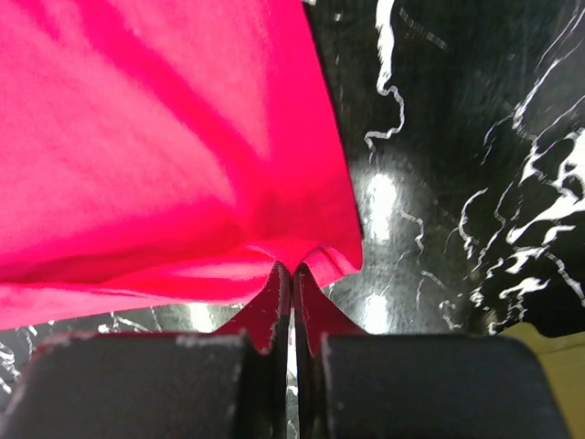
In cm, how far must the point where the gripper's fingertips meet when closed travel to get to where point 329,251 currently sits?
5.4

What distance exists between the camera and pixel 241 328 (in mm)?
81

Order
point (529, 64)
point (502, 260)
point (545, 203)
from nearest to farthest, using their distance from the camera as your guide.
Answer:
point (529, 64), point (545, 203), point (502, 260)

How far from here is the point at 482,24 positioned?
136 millimetres

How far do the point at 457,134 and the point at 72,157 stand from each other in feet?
0.67

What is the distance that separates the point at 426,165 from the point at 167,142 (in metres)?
0.13

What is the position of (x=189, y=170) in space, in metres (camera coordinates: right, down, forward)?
(-0.057, -0.028, 0.190)

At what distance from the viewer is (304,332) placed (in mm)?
81

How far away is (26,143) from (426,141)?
0.22 m

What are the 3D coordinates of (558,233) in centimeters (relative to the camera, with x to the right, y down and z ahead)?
(12.7, 0.5, 17.2)

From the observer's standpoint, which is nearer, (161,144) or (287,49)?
(287,49)

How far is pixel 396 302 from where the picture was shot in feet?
0.71

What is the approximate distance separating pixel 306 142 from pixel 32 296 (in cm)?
23.2

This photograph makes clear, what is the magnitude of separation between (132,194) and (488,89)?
18.7cm

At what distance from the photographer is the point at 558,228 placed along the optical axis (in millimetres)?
170

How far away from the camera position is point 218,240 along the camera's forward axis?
208 millimetres

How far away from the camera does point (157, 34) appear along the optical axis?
161mm

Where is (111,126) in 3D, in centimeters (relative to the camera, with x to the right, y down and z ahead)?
(-9.8, -5.1, 18.8)

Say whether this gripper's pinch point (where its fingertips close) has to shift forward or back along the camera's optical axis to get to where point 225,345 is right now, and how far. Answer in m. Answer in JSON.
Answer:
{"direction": "back", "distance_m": 0.116}

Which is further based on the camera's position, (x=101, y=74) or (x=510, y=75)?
(x=101, y=74)

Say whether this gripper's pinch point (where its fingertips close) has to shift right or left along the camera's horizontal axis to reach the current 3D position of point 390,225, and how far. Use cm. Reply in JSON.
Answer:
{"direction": "right", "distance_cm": 5.2}

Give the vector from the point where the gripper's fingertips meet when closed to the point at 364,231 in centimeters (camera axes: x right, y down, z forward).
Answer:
(3.9, -1.5, 4.6)

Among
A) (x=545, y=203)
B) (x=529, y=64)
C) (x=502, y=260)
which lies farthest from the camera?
(x=502, y=260)

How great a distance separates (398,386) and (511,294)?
0.20m

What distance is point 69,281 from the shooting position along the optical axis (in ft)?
0.81

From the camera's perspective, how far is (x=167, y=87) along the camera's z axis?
0.17 m

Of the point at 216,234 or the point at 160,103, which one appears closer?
the point at 160,103
